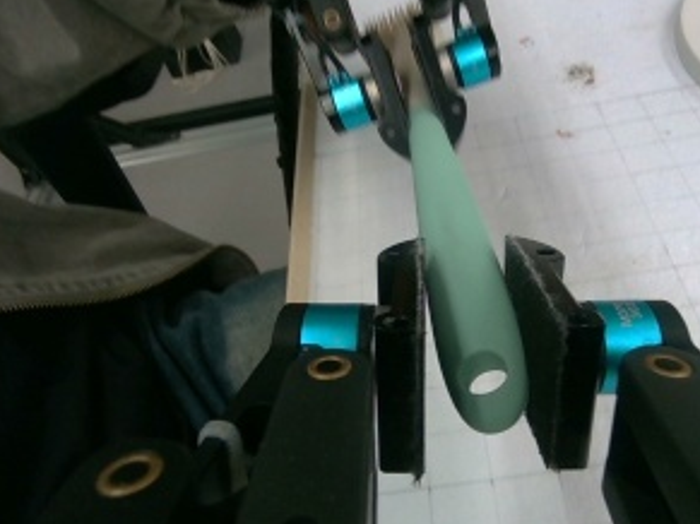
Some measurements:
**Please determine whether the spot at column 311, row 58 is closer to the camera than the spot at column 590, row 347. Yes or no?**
No

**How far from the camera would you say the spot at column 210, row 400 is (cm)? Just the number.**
34.3

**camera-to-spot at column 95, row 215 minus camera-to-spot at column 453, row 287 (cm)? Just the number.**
30.3

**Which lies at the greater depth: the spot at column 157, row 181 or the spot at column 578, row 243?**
spot at column 157, row 181

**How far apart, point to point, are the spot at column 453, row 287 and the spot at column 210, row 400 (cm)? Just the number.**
28.6

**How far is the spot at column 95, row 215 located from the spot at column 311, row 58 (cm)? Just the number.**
28.1

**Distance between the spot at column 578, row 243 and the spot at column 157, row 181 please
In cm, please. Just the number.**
135.0

